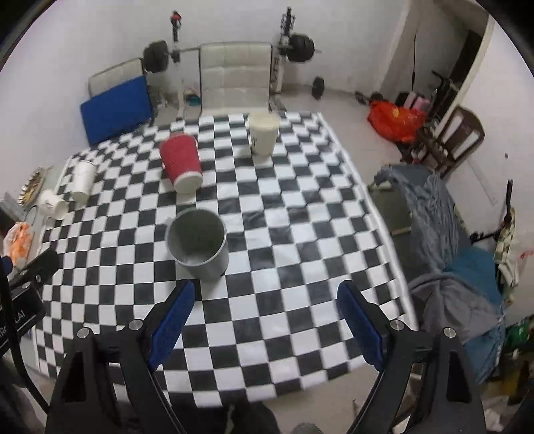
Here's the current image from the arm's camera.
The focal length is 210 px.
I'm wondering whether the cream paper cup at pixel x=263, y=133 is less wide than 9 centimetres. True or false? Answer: true
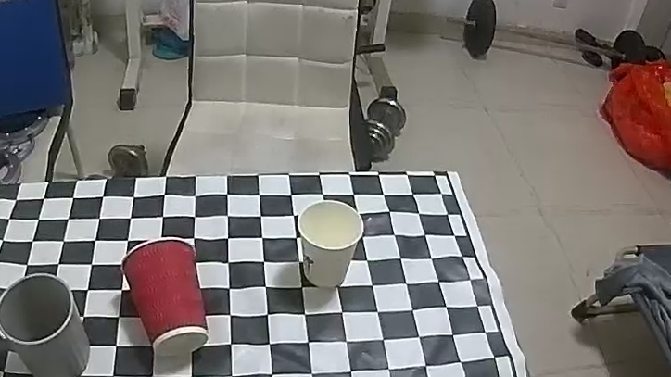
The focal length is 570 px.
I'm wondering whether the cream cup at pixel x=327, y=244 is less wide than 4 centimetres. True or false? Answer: false
